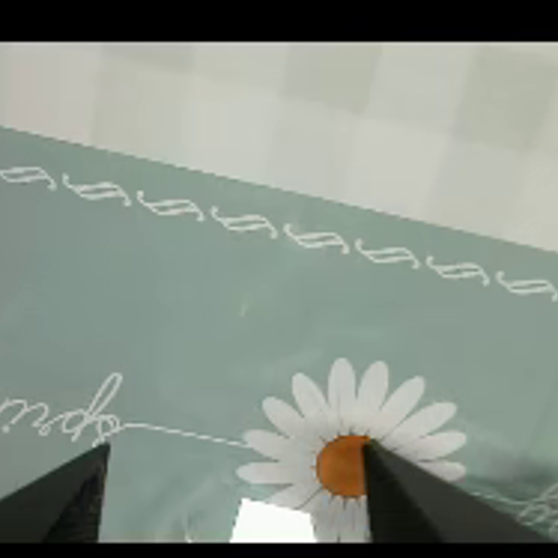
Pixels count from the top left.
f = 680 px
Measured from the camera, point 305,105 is thirty-two centimetres away.
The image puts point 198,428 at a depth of thirty-six centimetres.
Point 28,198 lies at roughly thirty-two centimetres from the camera.
